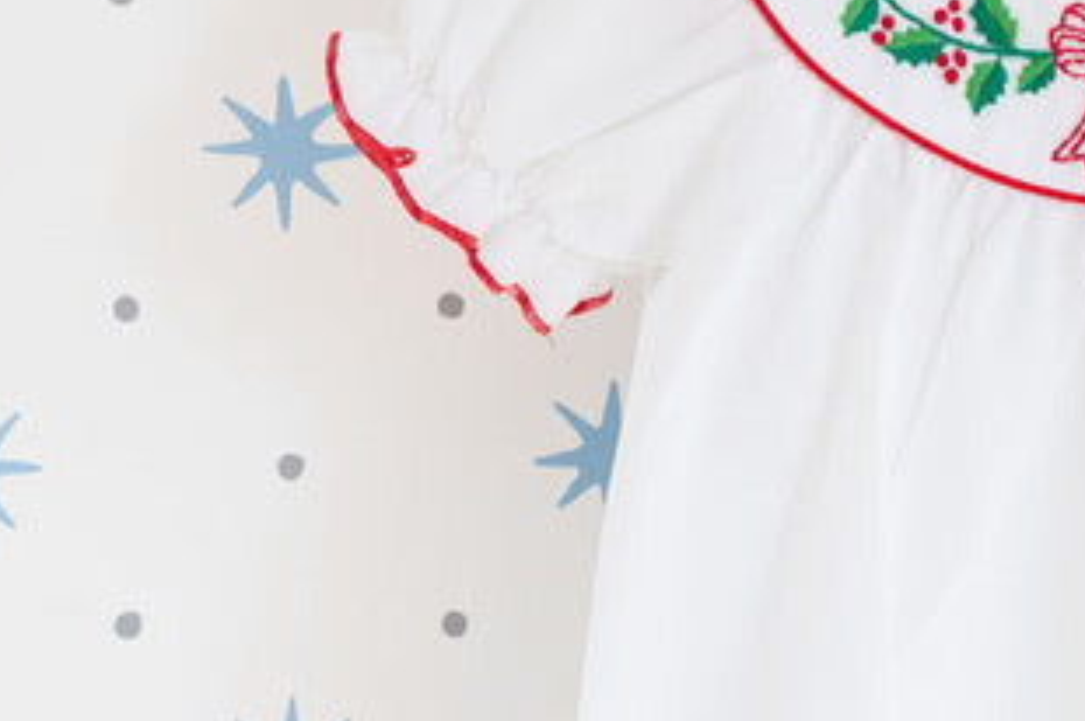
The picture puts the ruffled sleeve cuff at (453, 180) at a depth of 116 cm.
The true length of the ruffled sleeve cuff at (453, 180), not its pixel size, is 8 cm.
